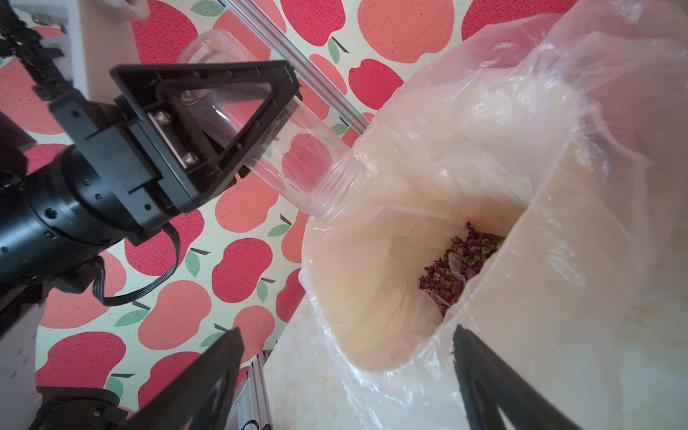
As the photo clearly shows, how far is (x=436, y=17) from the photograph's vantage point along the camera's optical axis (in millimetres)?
358

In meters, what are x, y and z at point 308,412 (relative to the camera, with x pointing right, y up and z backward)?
(-0.077, -0.394, -0.496)

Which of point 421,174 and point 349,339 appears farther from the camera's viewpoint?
point 421,174

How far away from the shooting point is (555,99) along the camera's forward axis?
0.438 ft

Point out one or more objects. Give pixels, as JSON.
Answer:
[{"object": "clear jar", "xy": [297, 164]}]

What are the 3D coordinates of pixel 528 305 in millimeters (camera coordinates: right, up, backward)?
(77, -39, -102)

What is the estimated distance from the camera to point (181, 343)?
0.654 m

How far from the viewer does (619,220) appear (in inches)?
3.75

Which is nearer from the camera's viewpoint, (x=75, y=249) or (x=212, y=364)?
(x=212, y=364)

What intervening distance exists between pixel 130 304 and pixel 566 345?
80.3 centimetres

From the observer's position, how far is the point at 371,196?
0.952ft

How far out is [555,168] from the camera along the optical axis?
0.111m

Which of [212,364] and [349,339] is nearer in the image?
[212,364]

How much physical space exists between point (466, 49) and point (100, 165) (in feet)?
0.782

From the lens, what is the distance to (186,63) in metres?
0.106

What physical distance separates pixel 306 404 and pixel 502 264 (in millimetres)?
564

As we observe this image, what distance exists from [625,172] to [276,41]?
699 mm

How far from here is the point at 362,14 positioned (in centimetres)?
42.7
